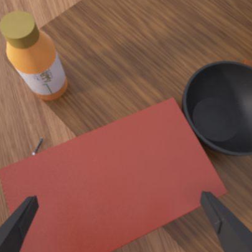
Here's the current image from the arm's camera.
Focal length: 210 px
the bowl located at 233,109 distance from the box located at 108,188: 7.6 in
the bowl located at 233,109 depth from viewpoint: 10.9 in
more distant of the bolt located at 38,146 / the surface at 163,206: the bolt located at 38,146
camera-to-surface at 48,203 distance: 7.3 in
closest between the bottle located at 33,55 and the surface at 55,135: the bottle located at 33,55
depth order the surface at 162,195 vs the surface at 71,129 - farther: the surface at 71,129
